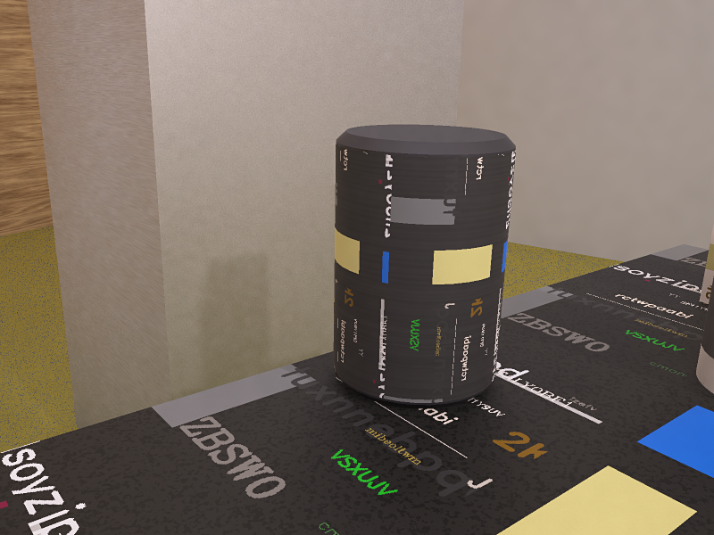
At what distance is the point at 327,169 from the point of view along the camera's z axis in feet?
3.32

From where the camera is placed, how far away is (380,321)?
0.887ft

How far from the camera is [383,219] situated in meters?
0.26

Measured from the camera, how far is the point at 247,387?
29.7cm

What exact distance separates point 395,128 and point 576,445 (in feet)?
0.48

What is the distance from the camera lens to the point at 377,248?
26.2 centimetres

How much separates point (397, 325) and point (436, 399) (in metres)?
0.04

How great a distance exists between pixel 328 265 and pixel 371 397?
779 mm

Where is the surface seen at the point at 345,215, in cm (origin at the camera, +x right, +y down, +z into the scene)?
(-0.4, -2.1, 27.2)

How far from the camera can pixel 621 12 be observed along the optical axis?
8.019 feet

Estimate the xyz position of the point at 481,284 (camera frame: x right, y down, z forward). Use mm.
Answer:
(49, 7, 269)

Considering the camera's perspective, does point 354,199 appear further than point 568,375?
No

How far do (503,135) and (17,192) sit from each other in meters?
2.98

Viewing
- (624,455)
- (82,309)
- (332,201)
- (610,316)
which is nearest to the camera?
(624,455)

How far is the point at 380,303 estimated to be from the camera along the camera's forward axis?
10.56 inches

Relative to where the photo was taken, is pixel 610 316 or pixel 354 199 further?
pixel 610 316

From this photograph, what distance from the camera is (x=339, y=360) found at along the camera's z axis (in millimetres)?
295
